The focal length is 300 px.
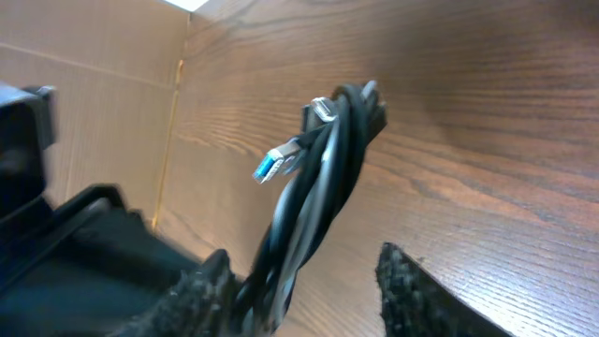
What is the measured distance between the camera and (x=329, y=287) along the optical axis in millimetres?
337

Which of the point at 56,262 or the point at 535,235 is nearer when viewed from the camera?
the point at 56,262

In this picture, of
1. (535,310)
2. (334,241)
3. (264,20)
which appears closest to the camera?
(535,310)

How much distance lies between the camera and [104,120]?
2.508ft

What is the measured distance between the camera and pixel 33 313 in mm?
94

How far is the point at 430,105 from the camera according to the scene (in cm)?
26.9

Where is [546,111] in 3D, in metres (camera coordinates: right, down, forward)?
(0.169, -0.037, 0.204)

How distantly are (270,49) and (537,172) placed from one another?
40.0 centimetres

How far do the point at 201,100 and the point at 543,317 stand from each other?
0.679m

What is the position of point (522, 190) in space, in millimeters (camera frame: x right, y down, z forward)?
(157, 16, 209)

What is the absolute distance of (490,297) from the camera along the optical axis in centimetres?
21.7

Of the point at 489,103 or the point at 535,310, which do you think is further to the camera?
the point at 489,103

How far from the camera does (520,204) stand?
0.209m

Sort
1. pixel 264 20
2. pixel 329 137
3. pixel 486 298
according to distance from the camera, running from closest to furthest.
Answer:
1. pixel 329 137
2. pixel 486 298
3. pixel 264 20

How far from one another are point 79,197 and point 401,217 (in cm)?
24.3

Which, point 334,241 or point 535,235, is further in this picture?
point 334,241

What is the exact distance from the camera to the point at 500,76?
0.746ft

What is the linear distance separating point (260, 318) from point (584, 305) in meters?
0.199

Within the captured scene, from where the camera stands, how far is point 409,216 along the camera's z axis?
0.896 ft

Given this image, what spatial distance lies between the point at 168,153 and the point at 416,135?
747 millimetres

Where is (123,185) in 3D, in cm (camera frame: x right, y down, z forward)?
(-47.0, 5.1, 81.7)

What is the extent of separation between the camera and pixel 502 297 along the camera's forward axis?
212 millimetres

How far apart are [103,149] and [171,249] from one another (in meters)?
0.790
